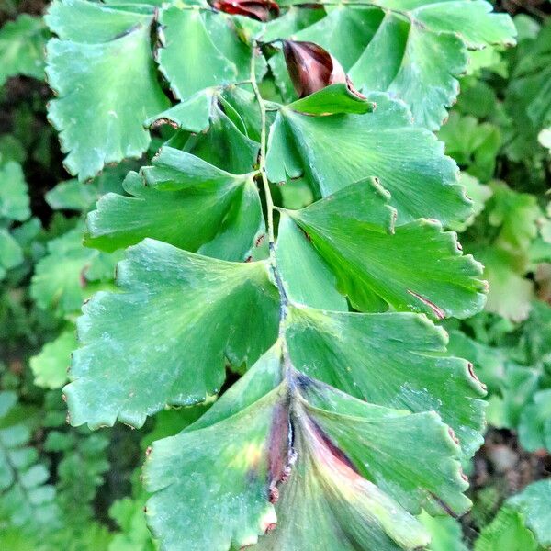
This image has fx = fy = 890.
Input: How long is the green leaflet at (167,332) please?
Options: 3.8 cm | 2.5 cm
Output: 2.5 cm
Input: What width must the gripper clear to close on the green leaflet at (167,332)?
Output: 1.7 cm
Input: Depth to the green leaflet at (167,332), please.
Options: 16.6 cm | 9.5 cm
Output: 9.5 cm
